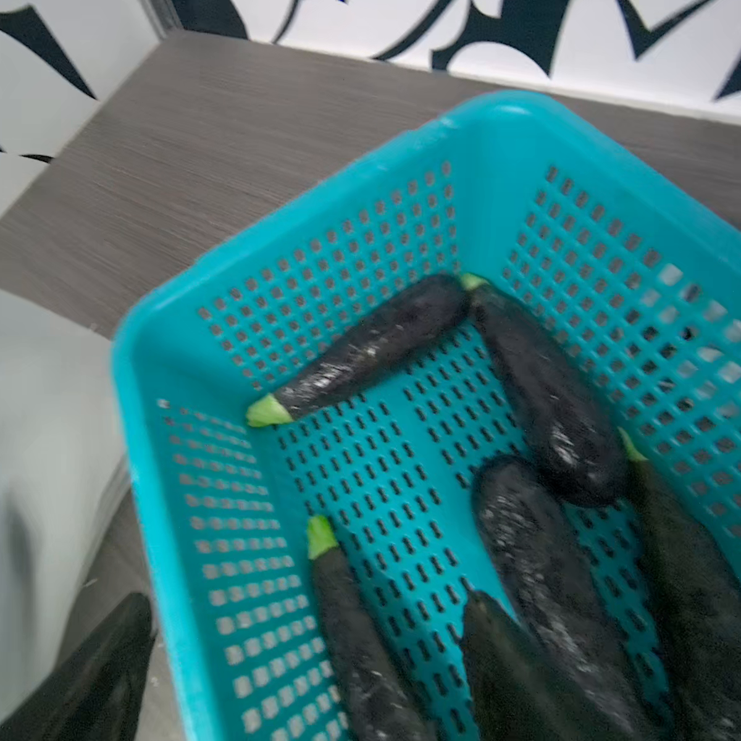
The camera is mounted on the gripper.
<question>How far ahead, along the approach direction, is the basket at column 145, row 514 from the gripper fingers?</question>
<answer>7.1 centimetres</answer>
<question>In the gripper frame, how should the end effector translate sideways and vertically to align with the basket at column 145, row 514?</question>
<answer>7.4 centimetres left, then 4.1 centimetres down</answer>
